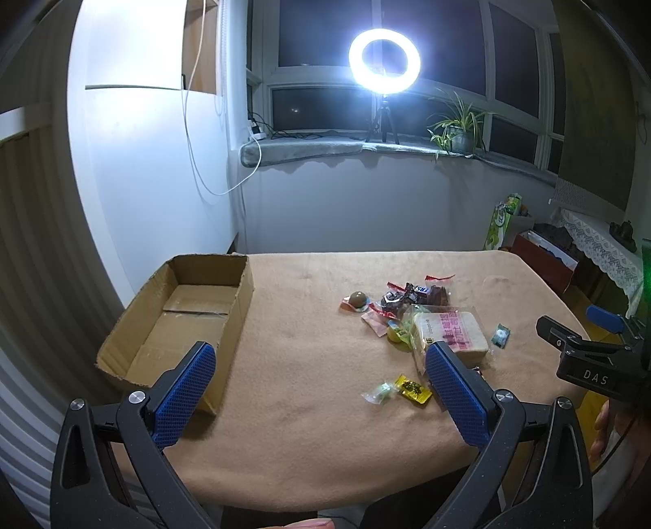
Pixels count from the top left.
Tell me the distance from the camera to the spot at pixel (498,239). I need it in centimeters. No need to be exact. ~91 centimetres.
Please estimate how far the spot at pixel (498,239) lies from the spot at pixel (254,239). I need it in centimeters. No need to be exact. ~106 centimetres.
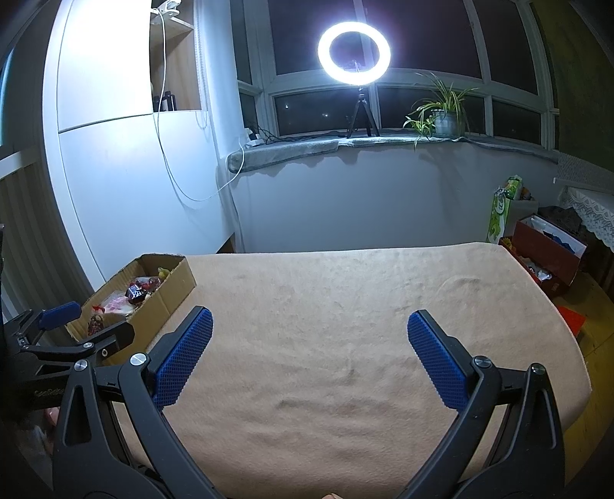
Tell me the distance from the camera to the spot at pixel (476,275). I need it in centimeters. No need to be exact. ~34 centimetres.
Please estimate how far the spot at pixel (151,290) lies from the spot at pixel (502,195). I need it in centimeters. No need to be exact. ~112 centimetres.
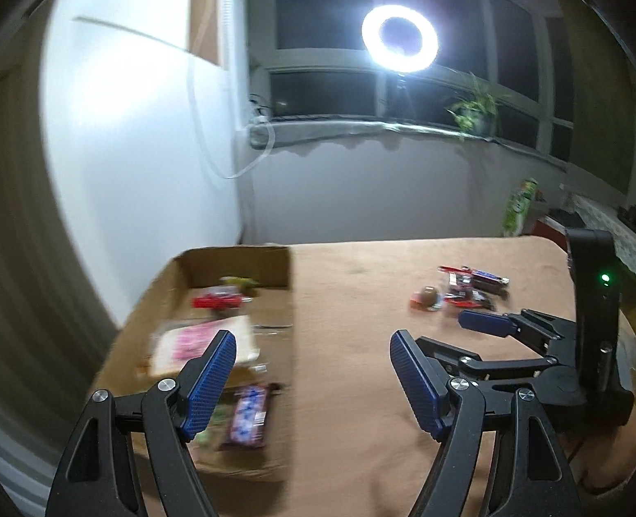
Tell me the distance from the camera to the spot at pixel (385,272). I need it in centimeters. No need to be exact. ~36 centimetres.
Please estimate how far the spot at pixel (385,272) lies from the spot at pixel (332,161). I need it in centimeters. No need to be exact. ~51 centimetres.
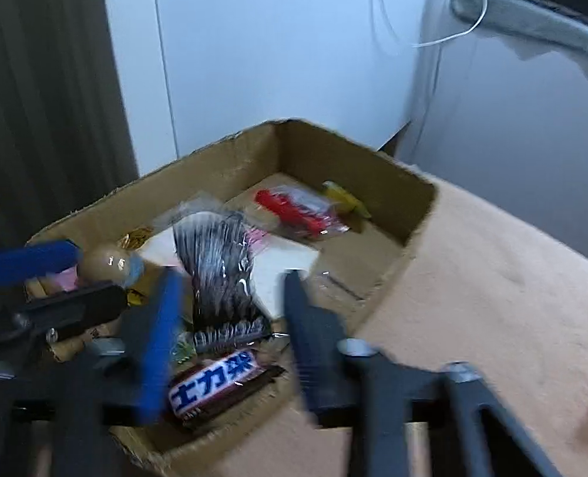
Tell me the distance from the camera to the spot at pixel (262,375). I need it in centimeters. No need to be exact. ~19 centimetres.
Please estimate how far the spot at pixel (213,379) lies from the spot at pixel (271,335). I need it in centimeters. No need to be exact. ~4 centimetres.
